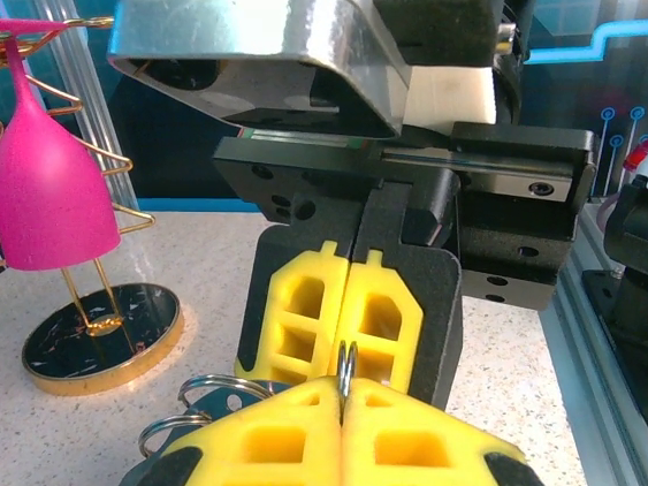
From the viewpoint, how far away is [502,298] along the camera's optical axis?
147 mm

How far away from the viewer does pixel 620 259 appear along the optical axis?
362mm

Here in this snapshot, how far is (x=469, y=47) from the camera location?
0.268 ft

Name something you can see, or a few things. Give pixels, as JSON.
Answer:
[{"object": "keyring", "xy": [343, 362]}]

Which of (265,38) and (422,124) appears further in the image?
(422,124)

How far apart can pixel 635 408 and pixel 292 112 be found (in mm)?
389

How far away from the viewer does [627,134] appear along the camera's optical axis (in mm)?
606

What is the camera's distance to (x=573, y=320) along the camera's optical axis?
0.440m

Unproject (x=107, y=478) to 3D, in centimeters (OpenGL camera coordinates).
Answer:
(-16.3, -17.8, -34.1)

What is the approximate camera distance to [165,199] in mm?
835

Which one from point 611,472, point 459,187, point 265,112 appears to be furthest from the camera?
point 611,472

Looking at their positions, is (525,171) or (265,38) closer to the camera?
(265,38)

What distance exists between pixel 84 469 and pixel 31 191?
8.45 inches

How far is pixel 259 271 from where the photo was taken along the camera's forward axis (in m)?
0.119

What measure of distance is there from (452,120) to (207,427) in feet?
0.308

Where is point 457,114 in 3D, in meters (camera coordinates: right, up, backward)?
(0.035, 0.034, -0.117)

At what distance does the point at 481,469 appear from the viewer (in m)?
0.061

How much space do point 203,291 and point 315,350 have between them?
1.516ft
